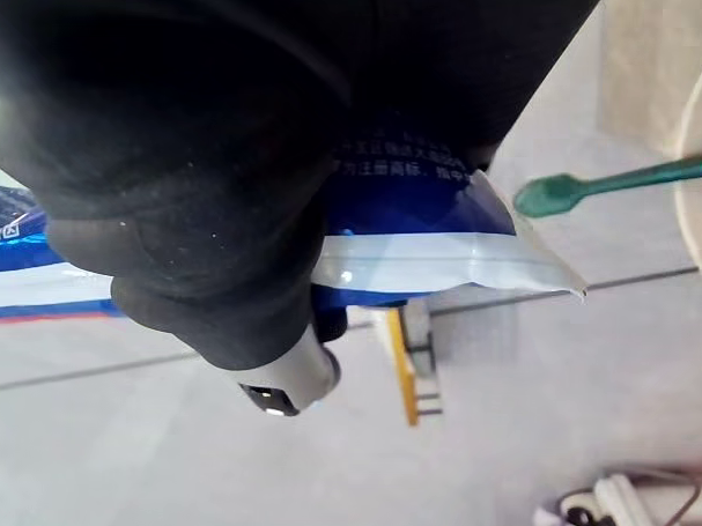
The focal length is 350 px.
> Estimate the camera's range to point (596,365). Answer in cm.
Depth: 52 cm.
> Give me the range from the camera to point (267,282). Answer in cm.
I'd estimate 8 cm.
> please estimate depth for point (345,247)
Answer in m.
0.09 m, roughly.
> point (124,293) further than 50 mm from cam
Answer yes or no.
Yes.
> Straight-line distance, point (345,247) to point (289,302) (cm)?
Somewhere around 2 cm.
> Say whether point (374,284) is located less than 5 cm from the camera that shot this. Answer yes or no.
No.
